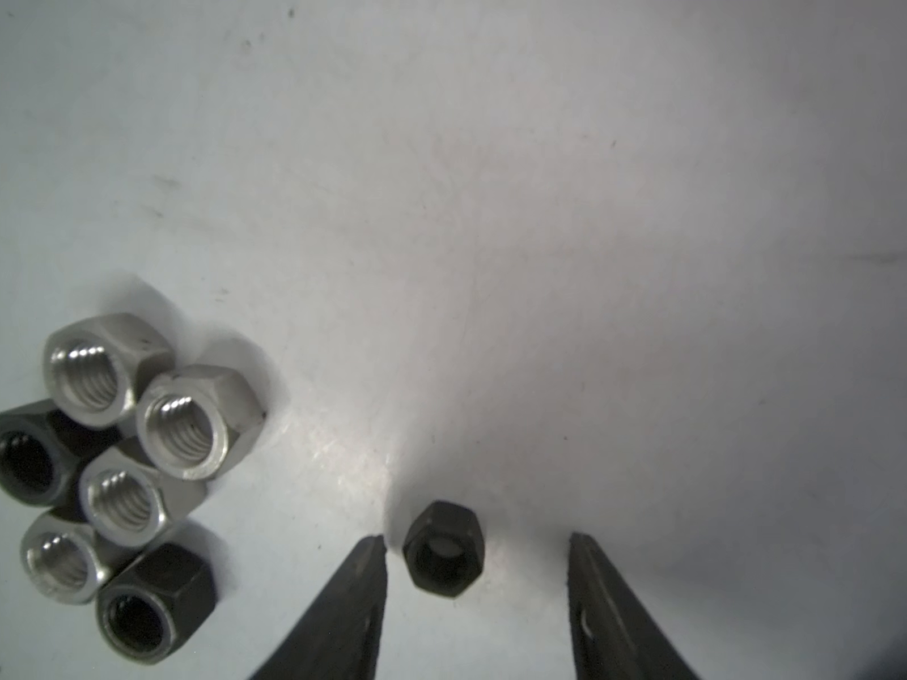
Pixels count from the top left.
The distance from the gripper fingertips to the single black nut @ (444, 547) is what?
about 10 mm

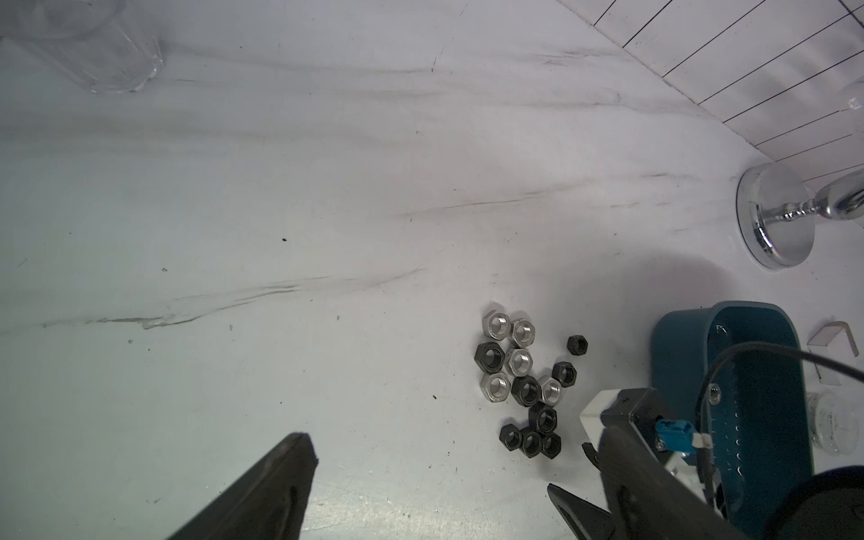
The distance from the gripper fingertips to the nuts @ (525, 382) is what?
about 205 mm

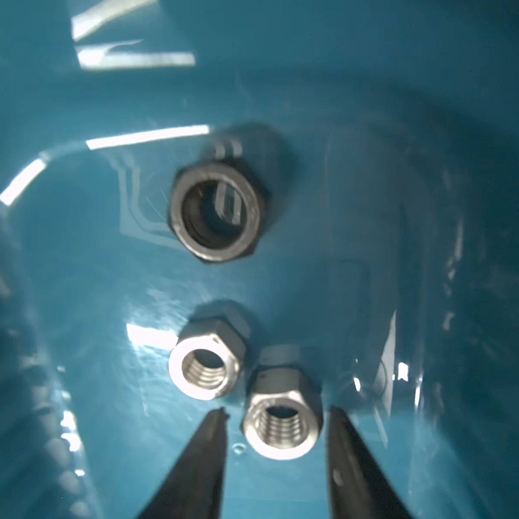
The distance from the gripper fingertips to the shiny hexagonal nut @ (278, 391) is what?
about 14 mm

